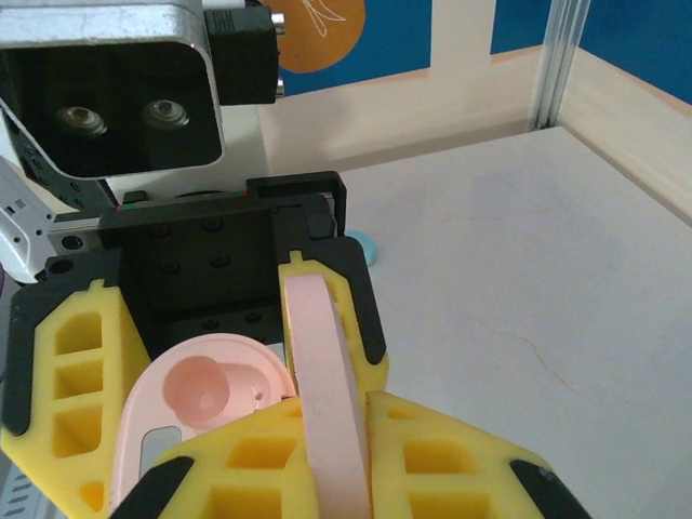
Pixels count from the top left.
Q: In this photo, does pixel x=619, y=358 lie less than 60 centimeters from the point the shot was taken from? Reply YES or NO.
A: YES.
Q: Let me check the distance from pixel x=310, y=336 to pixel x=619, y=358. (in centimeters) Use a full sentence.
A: distance from pixel x=310, y=336 to pixel x=619, y=358 is roughly 48.3 centimeters
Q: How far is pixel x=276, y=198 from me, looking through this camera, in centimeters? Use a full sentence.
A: From the viewpoint of this photo, pixel x=276, y=198 is 13.9 centimeters away.
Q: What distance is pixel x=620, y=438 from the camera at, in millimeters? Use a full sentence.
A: The depth of pixel x=620, y=438 is 387 millimeters.
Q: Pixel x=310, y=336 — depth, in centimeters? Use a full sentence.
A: Pixel x=310, y=336 is at a depth of 7.3 centimeters.
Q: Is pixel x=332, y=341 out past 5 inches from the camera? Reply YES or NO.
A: NO.
